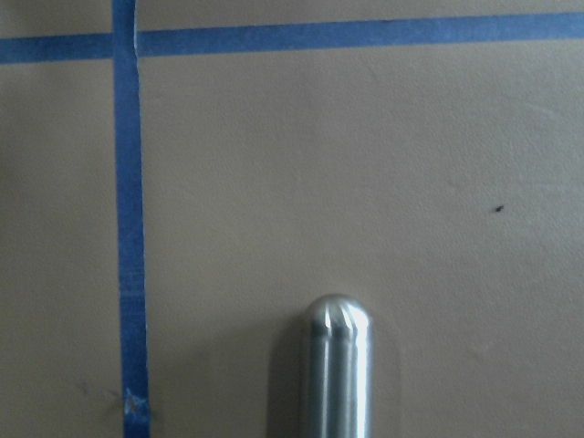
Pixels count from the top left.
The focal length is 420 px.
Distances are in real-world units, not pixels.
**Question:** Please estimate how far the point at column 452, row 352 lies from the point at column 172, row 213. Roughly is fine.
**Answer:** 4 in

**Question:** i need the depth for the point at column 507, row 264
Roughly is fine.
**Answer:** 6 in

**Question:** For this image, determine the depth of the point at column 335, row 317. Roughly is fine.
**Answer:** 6 in

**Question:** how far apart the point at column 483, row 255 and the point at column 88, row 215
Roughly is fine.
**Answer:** 6 in

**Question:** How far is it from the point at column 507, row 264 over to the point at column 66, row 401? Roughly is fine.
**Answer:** 7 in

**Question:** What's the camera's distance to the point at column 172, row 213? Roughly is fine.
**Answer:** 6 in

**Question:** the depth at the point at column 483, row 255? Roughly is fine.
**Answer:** 6 in

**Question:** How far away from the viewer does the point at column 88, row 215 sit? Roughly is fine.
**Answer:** 6 in

